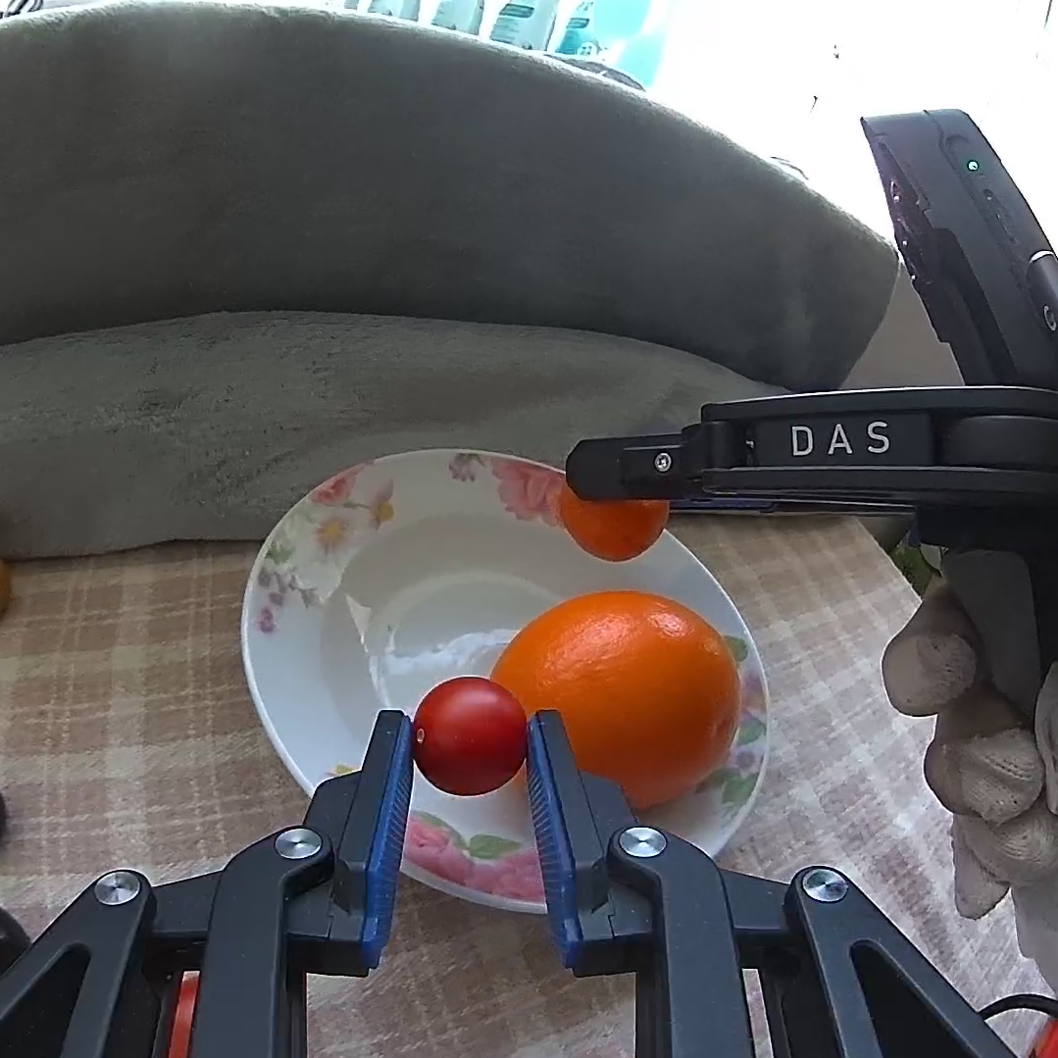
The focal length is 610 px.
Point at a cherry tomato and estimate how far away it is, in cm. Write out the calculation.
Location: (468, 735)
Opposite edges: (470, 677), (470, 796)
Apparent span = 796 - 677 = 119 px
Physical span ≈ 2.5 cm
Distance = focal length * physical span / apparent span = 610 * 2.5 / 119 = 12.8 cm
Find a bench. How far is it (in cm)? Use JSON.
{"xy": [88, 706], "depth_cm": 16.2}
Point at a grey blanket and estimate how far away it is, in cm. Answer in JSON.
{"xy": [284, 265], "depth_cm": 20.3}
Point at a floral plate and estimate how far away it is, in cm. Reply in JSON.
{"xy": [306, 549], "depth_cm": 19.4}
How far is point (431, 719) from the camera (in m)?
0.121
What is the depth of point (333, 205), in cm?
19.1
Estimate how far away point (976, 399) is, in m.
0.075
